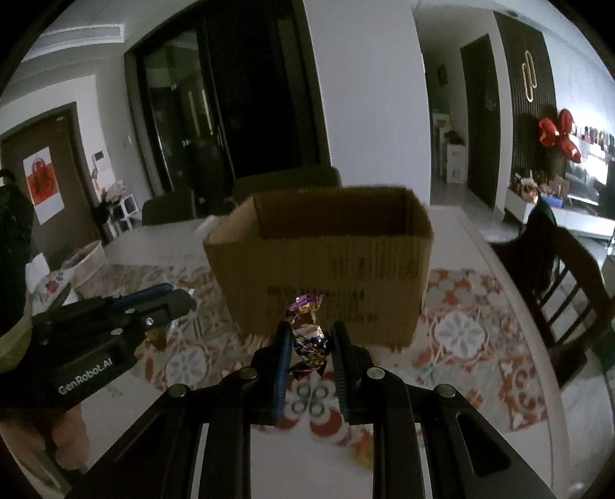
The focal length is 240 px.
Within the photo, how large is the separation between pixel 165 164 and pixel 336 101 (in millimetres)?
1455

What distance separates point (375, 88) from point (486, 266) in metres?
1.141

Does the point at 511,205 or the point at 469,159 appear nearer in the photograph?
the point at 511,205

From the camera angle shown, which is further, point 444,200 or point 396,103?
point 444,200

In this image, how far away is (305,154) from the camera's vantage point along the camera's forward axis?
1406 mm

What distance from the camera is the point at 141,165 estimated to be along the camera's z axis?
150.6 cm

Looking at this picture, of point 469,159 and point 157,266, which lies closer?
point 157,266

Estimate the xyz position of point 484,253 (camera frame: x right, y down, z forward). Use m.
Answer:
(0.340, -0.021, 0.374)

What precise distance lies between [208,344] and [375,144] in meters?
1.278

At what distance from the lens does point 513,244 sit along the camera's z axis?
433 millimetres

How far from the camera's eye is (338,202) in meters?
0.321

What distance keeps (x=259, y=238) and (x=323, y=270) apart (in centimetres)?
18.7

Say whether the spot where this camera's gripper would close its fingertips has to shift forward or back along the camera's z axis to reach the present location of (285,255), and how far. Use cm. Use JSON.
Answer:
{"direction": "forward", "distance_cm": 8.6}

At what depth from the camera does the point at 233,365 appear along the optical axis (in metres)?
0.275

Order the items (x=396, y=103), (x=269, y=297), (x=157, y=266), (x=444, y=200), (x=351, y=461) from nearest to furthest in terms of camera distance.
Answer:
(x=351, y=461) → (x=269, y=297) → (x=157, y=266) → (x=396, y=103) → (x=444, y=200)

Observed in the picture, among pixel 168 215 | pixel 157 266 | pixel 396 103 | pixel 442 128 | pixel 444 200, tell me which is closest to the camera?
pixel 157 266

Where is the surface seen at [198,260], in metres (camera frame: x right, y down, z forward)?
(-0.271, -0.011, 0.526)

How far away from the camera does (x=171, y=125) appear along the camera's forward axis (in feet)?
4.580

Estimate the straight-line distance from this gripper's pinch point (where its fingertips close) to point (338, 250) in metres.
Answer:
0.088

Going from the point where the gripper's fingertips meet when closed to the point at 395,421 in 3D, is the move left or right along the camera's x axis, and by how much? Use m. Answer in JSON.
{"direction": "right", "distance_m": 0.022}

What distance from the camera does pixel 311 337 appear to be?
105mm

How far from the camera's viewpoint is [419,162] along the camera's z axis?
1179mm

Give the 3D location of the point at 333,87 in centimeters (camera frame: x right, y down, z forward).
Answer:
(12.0, -95.9, 102.1)

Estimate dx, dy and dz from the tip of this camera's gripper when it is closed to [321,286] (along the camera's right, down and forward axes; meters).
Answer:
(0.008, -0.015, 0.098)

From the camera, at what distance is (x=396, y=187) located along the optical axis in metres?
0.290

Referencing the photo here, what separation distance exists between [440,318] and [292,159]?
4.731 ft

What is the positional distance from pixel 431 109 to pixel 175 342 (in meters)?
4.224
